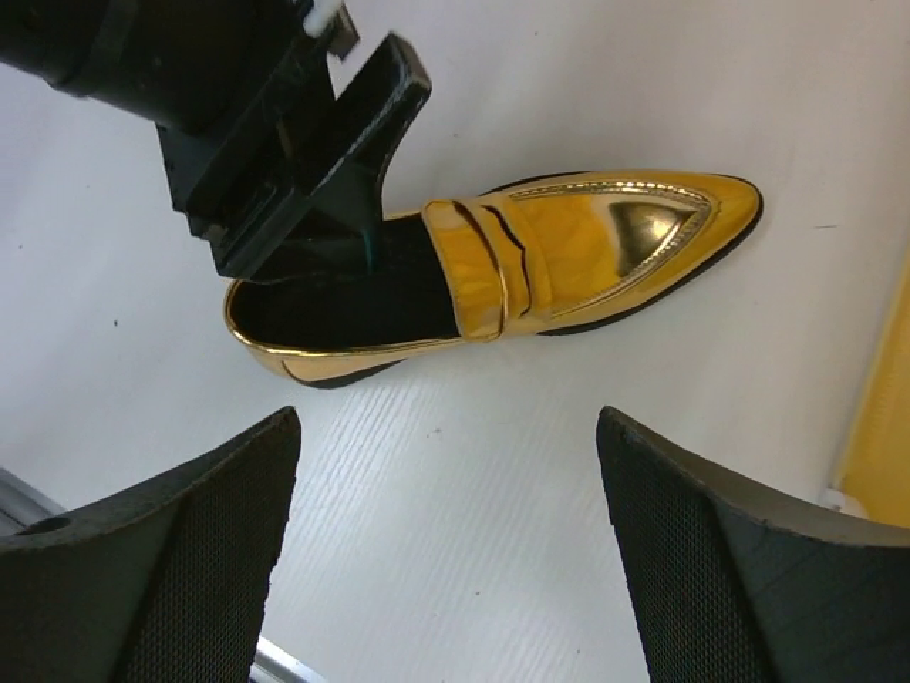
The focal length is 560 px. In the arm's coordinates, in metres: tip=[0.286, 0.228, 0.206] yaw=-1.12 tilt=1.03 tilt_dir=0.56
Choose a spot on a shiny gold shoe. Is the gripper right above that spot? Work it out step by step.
Shiny gold shoe: pixel (558, 255)
Where the gripper would land: (502, 427)
Offset right in the image ~ 0.034 m
Offset up in the image ~ 0.087 m
Image right, in the arm's axes = (cos(yaw), sin(yaw)) = (cos(-1.12), sin(-1.12)) = (0.436, -0.900)
Image up, in the arm's axes = (-sin(yaw), cos(yaw)) = (0.900, 0.436)
Move = offset right * image right + offset up * image up = 0.034 * (0.436, -0.900) + 0.087 * (0.900, 0.436) = (0.093, 0.007) m
New position = tip + move = (0.286, 0.228) + (0.093, 0.007) = (0.379, 0.235) m
Distance to move = sqrt(0.093**2 + 0.007**2) = 0.093 m
Lined up (within 0.02 m)? 0.093 >= 0.02, so no
